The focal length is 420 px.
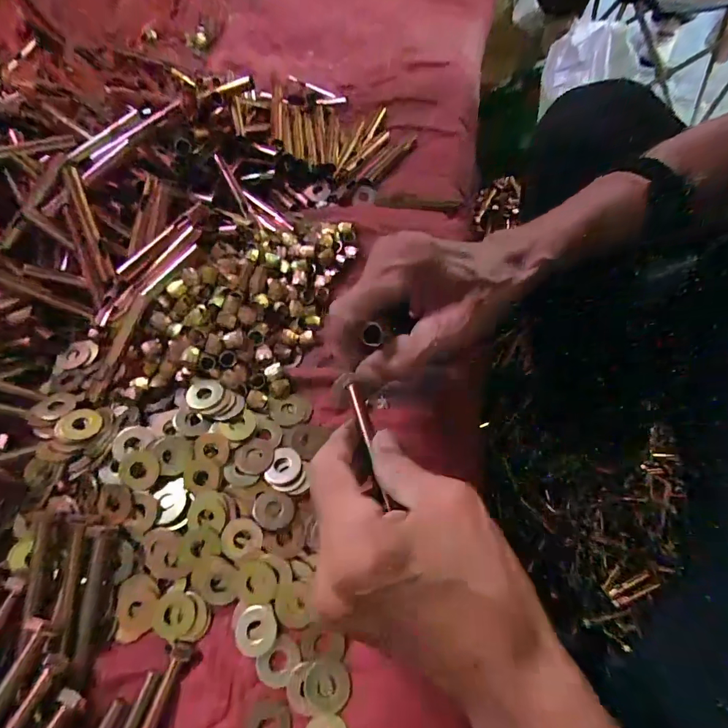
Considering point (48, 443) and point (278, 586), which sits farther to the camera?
point (48, 443)

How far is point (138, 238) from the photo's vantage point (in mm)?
338

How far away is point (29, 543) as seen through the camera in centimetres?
25.4

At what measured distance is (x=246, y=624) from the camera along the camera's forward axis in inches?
9.48

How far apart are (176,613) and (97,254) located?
260 mm

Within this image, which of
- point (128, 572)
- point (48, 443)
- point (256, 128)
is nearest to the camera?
point (128, 572)

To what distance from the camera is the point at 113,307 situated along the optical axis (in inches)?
12.13

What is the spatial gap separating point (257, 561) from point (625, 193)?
333 mm

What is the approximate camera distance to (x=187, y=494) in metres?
0.265

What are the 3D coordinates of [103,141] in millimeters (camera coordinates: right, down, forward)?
(-206, -176, 329)

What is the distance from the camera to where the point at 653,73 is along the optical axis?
52.66 inches

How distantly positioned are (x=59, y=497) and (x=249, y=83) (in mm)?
364

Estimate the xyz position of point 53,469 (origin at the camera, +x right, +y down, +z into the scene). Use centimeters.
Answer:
(-20.3, 6.9, 27.2)

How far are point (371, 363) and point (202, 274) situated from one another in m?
0.171

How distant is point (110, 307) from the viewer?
308 millimetres

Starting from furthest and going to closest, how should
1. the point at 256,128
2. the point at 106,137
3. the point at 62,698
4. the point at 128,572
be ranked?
the point at 256,128 → the point at 106,137 → the point at 128,572 → the point at 62,698

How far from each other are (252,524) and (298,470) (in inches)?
1.70

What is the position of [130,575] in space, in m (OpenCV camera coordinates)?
(-0.139, 0.126, 0.249)

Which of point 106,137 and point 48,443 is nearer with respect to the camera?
point 48,443

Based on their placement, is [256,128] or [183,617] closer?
[183,617]

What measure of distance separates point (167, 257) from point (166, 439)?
14.0cm

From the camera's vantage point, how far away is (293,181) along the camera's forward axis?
0.405 meters

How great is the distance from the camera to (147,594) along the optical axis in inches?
9.69
